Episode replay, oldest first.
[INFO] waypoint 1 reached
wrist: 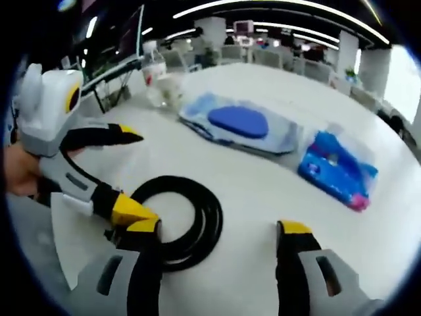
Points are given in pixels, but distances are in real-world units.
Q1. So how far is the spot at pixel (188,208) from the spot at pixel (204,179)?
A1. 40 millimeters

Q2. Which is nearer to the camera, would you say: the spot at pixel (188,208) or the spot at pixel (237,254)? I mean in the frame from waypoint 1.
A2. The spot at pixel (237,254)

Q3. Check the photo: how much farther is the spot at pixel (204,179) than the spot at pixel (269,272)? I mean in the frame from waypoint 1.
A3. 75 millimeters

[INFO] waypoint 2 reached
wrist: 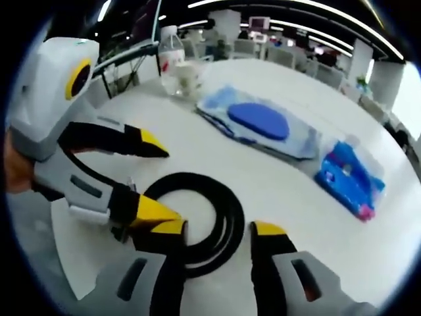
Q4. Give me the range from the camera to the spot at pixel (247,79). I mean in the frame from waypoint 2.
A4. 393 millimeters

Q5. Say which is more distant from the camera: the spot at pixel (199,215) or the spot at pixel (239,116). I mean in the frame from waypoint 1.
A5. The spot at pixel (239,116)

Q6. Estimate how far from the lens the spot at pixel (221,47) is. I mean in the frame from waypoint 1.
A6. 2000 millimeters

